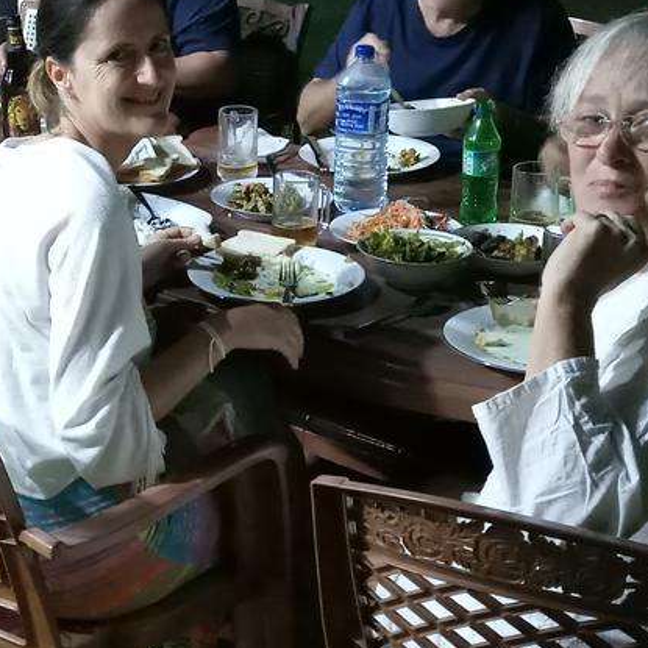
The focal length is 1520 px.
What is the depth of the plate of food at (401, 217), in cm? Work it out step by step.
Edges: (327, 230), (448, 213)
Real size ≈ 22.5 cm
Size in the image = sqrt((448 - 327)^2 + (230 - 213)^2) = 122 px
Depth = focal length * real size / size in the image = 1520 * 22.5 / 122 = 280.3 cm
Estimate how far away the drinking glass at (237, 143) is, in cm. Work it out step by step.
Edges: (238, 104), (236, 179)
Real size ≈ 15.5 cm
Size in the image = sqrt((238 - 236)^2 + (179 - 104)^2) = 75 px
Depth = focal length * real size / size in the image = 1520 * 15.5 / 75 = 314.1 cm
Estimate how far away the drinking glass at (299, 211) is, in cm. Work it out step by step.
Edges: (303, 169), (300, 244)
Real size ≈ 13.8 cm
Size in the image = sqrt((303 - 300)^2 + (244 - 169)^2) = 75 px
Depth = focal length * real size / size in the image = 1520 * 13.8 / 75 = 279.7 cm
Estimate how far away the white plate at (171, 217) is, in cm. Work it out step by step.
Edges: (133, 218), (211, 219)
Real size ≈ 15.0 cm
Size in the image = sqrt((211 - 133)^2 + (219 - 218)^2) = 78 px
Depth = focal length * real size / size in the image = 1520 * 15.0 / 78 = 292.3 cm
